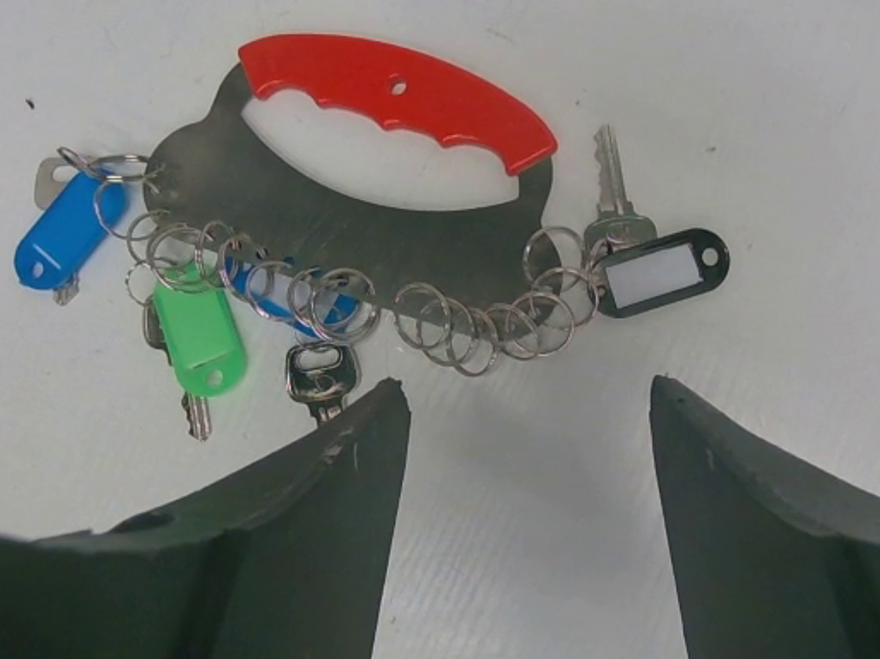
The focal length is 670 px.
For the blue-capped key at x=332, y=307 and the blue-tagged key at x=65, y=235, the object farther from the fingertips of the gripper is the blue-tagged key.
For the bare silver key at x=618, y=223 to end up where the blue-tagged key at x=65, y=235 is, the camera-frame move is 19.0 cm to the left, 0.3 cm down and 0.2 cm forward.
